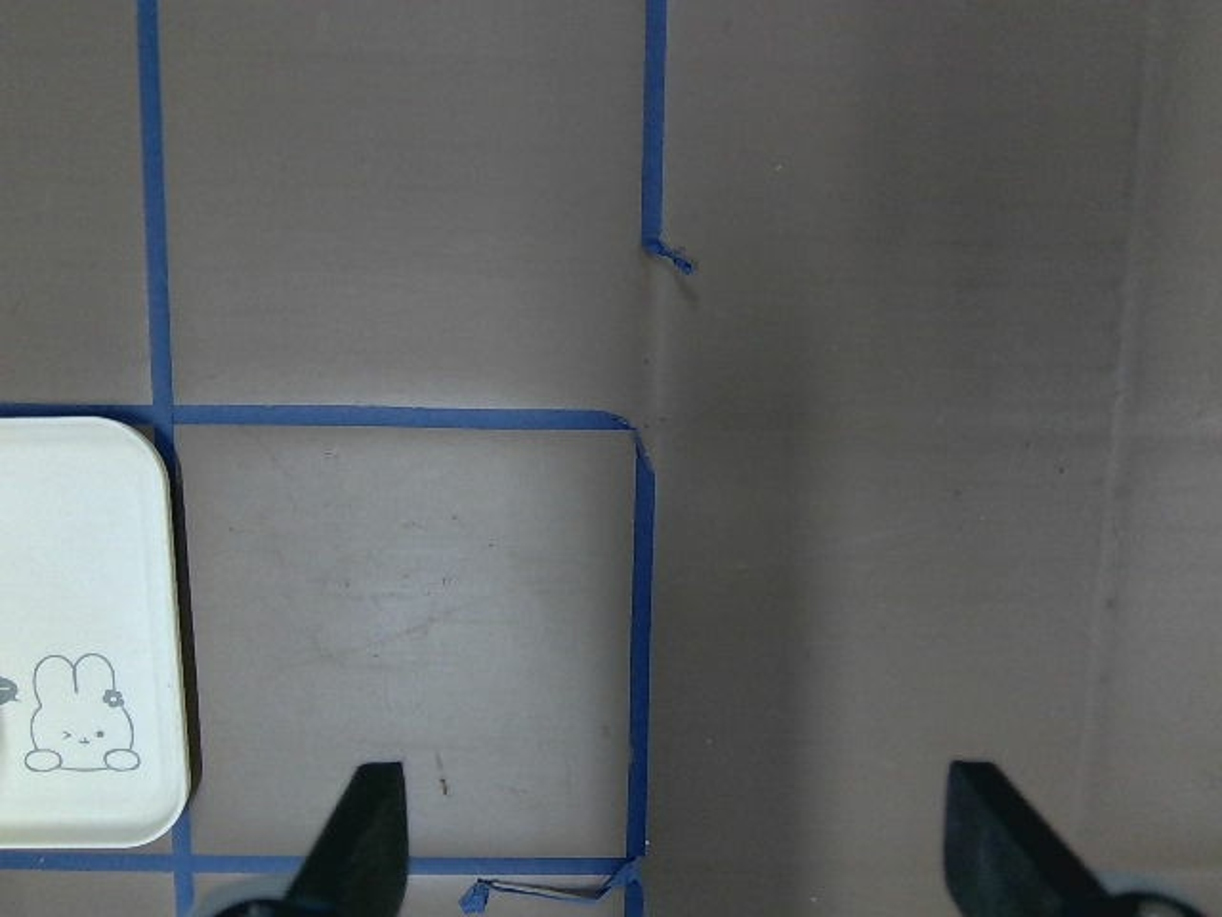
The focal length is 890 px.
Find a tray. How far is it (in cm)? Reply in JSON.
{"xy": [88, 574], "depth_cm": 44.6}
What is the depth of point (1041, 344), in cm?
44.3
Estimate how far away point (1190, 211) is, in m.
0.44
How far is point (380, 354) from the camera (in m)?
0.44
